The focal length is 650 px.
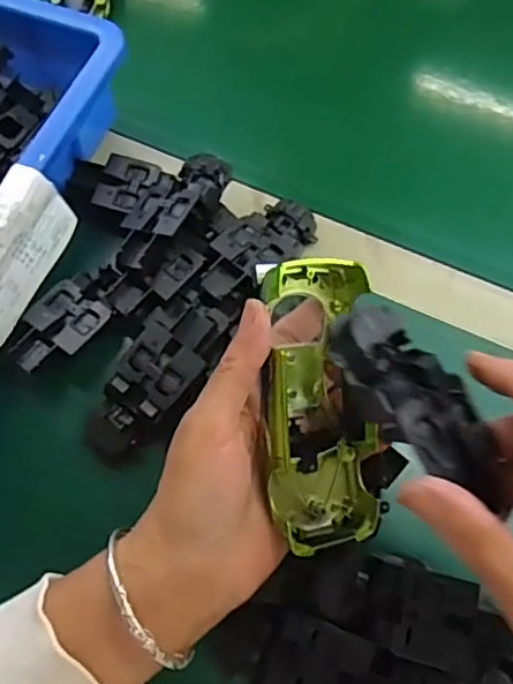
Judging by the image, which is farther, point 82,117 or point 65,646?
point 82,117

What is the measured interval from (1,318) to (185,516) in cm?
19.2

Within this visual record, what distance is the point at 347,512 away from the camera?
1.063 ft

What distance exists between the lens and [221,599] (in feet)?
0.945

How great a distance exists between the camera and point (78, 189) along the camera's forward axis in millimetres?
462

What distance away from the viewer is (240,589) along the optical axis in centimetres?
29.4

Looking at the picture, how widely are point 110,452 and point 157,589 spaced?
0.429 feet

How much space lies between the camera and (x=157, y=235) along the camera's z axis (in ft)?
1.304

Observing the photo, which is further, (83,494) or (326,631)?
(83,494)

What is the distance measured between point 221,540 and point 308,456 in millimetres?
61

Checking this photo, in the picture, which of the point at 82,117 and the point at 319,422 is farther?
the point at 82,117

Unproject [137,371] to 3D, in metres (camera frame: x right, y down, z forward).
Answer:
(-0.071, 0.018, 0.392)

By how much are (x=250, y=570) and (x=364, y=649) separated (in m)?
0.088

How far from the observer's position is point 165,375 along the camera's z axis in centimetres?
39.0

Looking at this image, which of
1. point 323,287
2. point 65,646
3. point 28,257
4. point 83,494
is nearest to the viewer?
point 65,646

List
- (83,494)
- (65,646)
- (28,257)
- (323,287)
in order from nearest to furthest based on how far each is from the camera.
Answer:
(65,646) < (323,287) < (28,257) < (83,494)

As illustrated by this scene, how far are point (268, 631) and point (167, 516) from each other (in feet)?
0.365

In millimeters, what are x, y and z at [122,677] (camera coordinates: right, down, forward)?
(-59, 147, 293)

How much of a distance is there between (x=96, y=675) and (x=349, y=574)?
0.134 m

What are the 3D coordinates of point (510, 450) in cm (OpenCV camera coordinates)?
(10.5, 4.5, 27.4)

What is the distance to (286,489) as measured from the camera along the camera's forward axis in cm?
31.8

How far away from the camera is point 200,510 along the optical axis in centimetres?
27.6

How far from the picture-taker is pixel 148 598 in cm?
27.9
